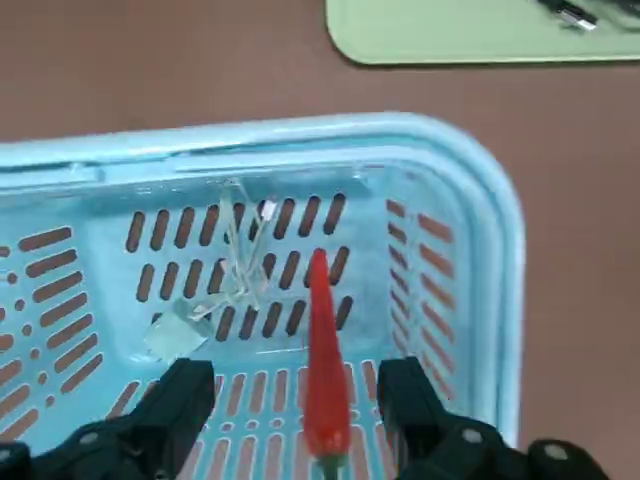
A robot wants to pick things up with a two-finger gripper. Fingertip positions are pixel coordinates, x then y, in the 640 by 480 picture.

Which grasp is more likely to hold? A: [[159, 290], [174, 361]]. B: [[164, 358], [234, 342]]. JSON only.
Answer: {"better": "A", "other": "slips"}

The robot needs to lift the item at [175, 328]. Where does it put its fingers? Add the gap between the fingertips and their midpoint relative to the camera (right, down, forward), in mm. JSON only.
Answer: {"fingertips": [[139, 335], [230, 317]], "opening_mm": 87, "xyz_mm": [-127, 75, 352]}

